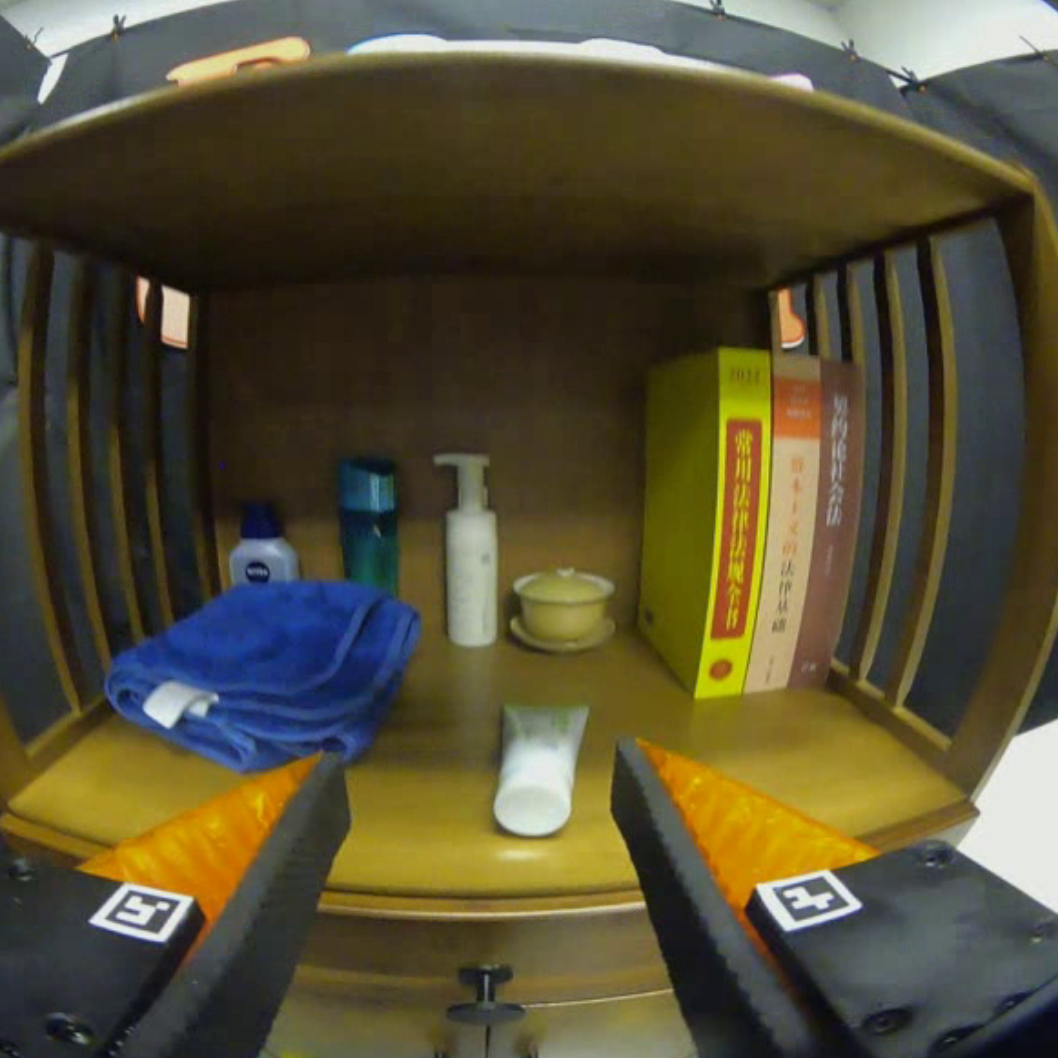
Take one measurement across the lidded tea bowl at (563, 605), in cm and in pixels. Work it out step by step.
Physical size ≈ 7.9 cm
Edges: (514, 610), (610, 610)
Size in pixels = 610 - 514 = 96 px
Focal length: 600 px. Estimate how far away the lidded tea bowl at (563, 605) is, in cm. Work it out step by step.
Distance = focal length · physical size / size in pixels = 600 · 7.9 / 96 = 49.4 cm
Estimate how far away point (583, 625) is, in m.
0.463
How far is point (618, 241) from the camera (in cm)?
37.9
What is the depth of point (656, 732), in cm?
34.4
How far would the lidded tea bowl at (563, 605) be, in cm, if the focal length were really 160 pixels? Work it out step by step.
Distance = focal length · physical size / size in pixels = 160 · 7.9 / 96 = 13.2 cm
